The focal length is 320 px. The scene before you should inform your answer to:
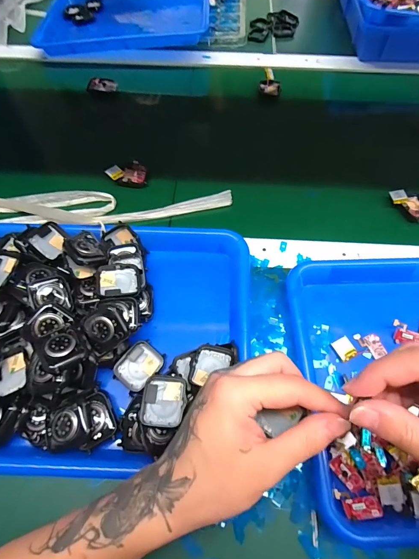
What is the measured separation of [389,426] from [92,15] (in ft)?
2.811

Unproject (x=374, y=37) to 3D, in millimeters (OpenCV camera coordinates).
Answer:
(293, -428, 545)

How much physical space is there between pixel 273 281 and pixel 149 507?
0.250 m

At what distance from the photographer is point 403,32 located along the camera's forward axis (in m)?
0.533

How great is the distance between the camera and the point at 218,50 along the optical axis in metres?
0.589

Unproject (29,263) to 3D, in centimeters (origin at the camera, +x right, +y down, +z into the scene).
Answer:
(-19.1, -1.7, 34.1)

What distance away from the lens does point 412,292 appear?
1.162 feet

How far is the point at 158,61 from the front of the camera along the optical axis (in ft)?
2.033

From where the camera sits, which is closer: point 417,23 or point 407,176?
point 417,23

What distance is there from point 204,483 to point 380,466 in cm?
18.0

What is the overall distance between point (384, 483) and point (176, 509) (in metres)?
0.188

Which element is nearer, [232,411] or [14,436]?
[232,411]

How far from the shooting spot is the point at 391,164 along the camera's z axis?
1078mm

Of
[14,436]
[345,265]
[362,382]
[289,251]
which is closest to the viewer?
[362,382]

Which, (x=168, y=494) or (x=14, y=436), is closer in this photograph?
(x=168, y=494)

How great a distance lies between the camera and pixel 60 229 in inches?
14.46

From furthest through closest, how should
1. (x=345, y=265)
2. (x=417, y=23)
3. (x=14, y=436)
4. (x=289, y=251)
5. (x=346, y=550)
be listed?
(x=417, y=23)
(x=289, y=251)
(x=345, y=265)
(x=14, y=436)
(x=346, y=550)

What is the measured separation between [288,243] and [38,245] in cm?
28.8

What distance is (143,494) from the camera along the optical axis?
7.81 inches

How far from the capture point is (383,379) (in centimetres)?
17.5

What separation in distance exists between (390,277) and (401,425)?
0.739 feet

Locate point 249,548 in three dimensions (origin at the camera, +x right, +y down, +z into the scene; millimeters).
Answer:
(33, 220, 264)

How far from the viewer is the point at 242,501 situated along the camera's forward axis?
0.612ft
